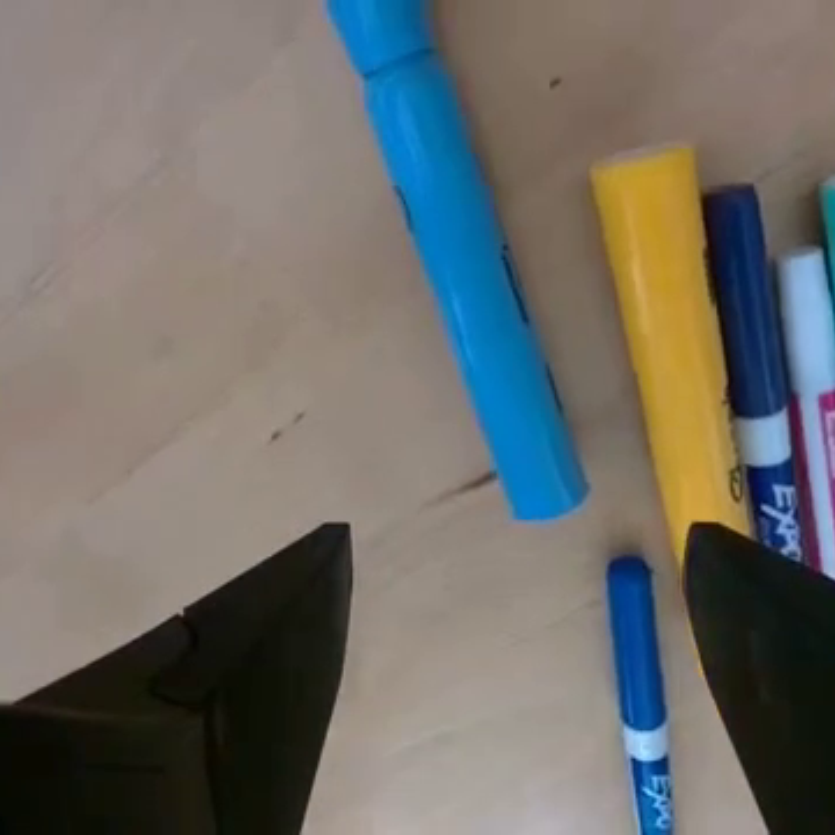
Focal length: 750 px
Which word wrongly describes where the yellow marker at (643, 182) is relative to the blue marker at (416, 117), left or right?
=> Left.
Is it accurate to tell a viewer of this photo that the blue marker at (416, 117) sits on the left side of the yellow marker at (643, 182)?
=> Yes.
